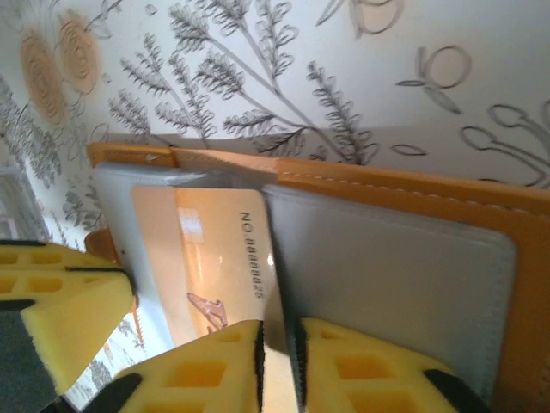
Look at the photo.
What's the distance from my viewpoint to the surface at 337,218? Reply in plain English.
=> The surface at 337,218 lies at roughly 7cm from the camera.
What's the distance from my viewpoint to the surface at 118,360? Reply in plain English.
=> The surface at 118,360 lies at roughly 22cm from the camera.
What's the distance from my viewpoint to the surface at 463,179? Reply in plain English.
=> The surface at 463,179 lies at roughly 6cm from the camera.
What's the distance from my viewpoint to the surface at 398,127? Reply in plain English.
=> The surface at 398,127 lies at roughly 7cm from the camera.
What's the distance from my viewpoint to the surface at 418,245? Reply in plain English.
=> The surface at 418,245 lies at roughly 6cm from the camera.
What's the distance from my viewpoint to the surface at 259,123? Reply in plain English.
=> The surface at 259,123 lies at roughly 9cm from the camera.
